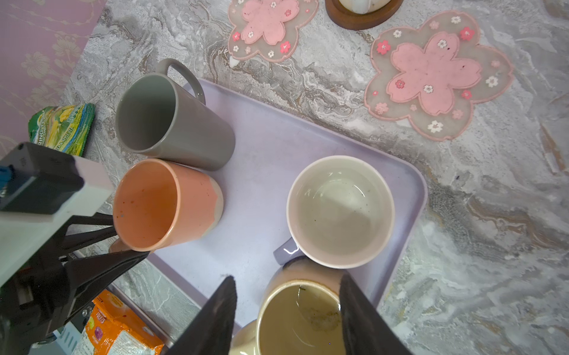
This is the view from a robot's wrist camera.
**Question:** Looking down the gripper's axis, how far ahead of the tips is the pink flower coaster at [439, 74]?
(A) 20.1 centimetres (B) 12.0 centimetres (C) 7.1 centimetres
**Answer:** (A) 20.1 centimetres

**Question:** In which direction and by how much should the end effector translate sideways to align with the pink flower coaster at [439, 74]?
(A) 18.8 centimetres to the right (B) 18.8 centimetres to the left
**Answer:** (A) 18.8 centimetres to the right

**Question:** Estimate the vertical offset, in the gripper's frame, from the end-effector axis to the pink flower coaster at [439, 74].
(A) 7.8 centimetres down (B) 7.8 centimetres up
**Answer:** (B) 7.8 centimetres up

